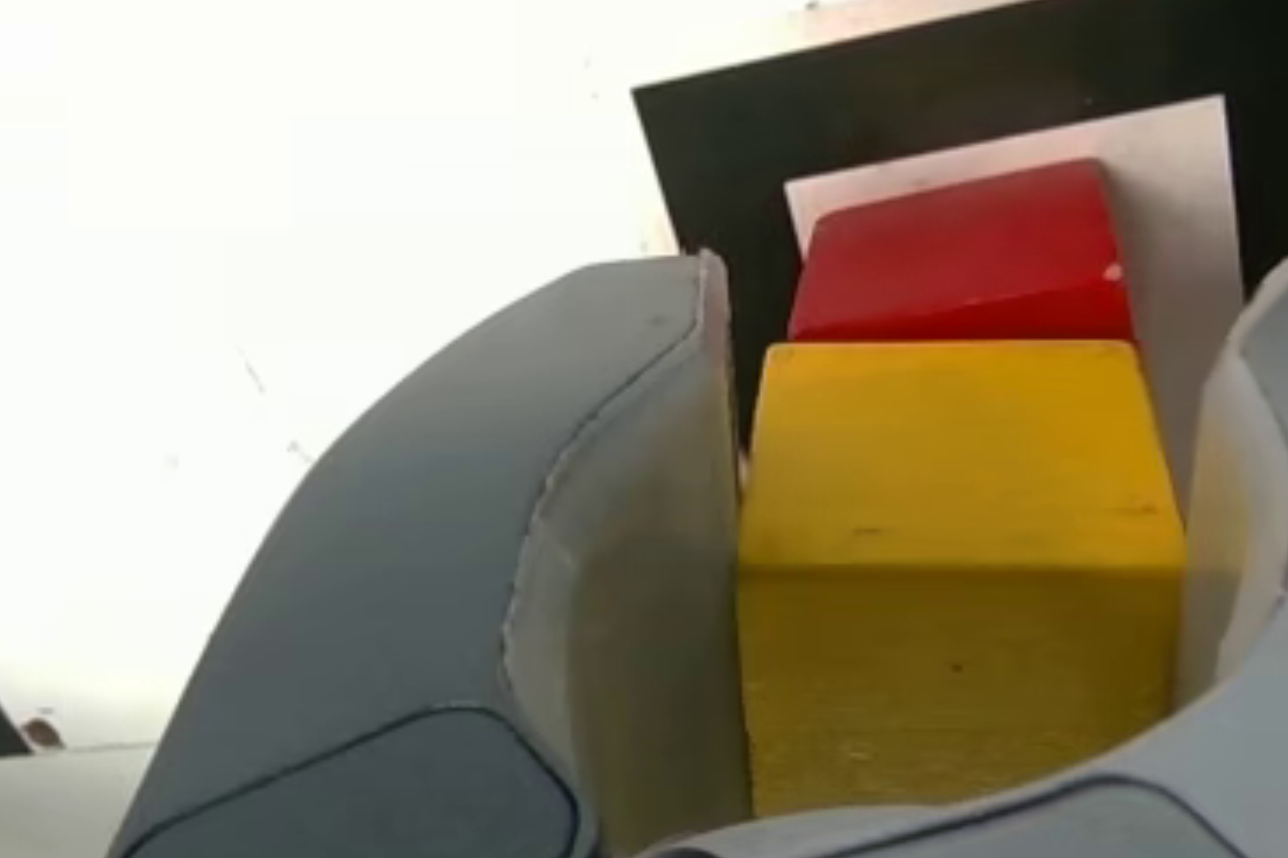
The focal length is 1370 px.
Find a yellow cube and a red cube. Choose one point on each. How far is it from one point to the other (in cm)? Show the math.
Yellow cube: pixel (992, 649), depth ≈ 11.8 cm
Red cube: pixel (992, 257), depth ≈ 16.8 cm
Difference across the image ≈ 4.0 cm
Depth difference = 16.8 − 11.8 = 5.0 cm
Total distance = √(difference across the image² + depth difference²) = √(4.0² + 5.0²) = 6.4 cm
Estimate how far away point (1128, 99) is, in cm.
18.4
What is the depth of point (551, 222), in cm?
20.7
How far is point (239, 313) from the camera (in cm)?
22.4
